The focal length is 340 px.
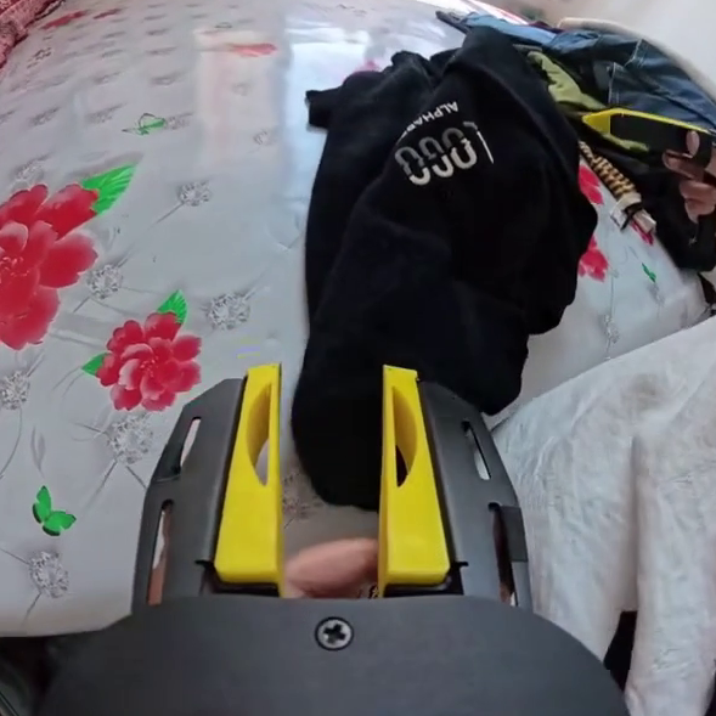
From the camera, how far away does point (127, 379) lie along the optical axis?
0.219 meters

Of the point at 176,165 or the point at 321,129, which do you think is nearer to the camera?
the point at 176,165

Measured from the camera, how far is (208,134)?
1.078ft

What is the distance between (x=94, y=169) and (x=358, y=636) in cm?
45.3

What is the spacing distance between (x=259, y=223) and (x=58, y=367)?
0.217 m

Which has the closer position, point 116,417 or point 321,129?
point 116,417

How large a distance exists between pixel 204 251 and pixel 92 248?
0.112 meters

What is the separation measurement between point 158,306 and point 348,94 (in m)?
0.342

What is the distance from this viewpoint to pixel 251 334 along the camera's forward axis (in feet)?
0.842

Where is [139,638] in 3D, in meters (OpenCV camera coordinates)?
(-0.037, 0.048, 0.038)

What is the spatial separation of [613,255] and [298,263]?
472mm

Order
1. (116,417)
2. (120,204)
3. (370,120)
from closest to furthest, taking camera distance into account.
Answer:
(116,417) < (120,204) < (370,120)

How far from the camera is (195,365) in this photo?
23.6 centimetres

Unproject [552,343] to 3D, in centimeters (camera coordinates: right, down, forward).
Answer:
(20.2, -1.6, 32.2)

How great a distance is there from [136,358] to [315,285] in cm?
15.4

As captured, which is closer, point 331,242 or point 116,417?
point 116,417

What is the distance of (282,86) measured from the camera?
0.398 metres

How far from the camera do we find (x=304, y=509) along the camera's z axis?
0.217 meters

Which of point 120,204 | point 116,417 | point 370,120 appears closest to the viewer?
point 116,417

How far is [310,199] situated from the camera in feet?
1.028

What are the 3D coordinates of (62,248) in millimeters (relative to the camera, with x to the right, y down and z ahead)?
(-277, -106, 238)

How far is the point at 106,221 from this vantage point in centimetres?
25.9

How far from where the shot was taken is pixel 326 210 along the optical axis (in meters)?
0.299
